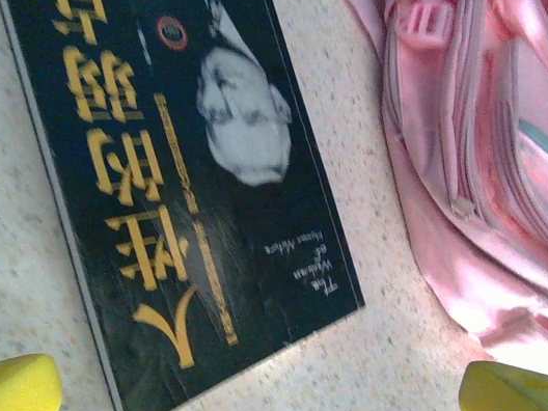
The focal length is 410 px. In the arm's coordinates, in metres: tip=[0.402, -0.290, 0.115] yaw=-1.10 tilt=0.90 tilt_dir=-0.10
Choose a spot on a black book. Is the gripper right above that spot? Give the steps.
Black book: at (181, 191)
Spot straight below the gripper: (145, 361)
Error right in the image ~ 0.012 m
Error up in the image ~ 0.074 m
Image right, in the arm's axes = (cos(yaw), sin(yaw)) = (cos(-1.10), sin(-1.10)) = (0.454, -0.891)
Image up, in the arm's axes = (-sin(yaw), cos(yaw)) = (0.891, 0.454)
Move = error right * image right + error up * image up = 0.012 * (0.454, -0.891) + 0.074 * (0.891, 0.454) = (0.071, 0.023) m
Target = tip + move = (0.402, -0.290) + (0.071, 0.023) = (0.473, -0.267) m
Distance to move = sqrt(0.071**2 + 0.023**2) = 0.075 m
Lined up (within 0.02 m)? 0.075 >= 0.02, so no
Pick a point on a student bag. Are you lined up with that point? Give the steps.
Student bag: at (502, 139)
Spot straight below the gripper: (145, 361)
Error right in the image ~ 0.208 m
Error up in the image ~ 0.132 m
Image right, in the arm's axes = (cos(yaw), sin(yaw)) = (cos(-1.10), sin(-1.10)) = (0.454, -0.891)
Image up, in the arm's axes = (-sin(yaw), cos(yaw)) = (0.891, 0.454)
Move = error right * image right + error up * image up = 0.208 * (0.454, -0.891) + 0.132 * (0.891, 0.454) = (0.212, -0.125) m
Target = tip + move = (0.402, -0.290) + (0.212, -0.125) = (0.614, -0.415) m
Distance to move = sqrt(0.212**2 + (-0.125)**2) = 0.246 m
Lined up (within 0.02 m)? 0.246 >= 0.02, so no
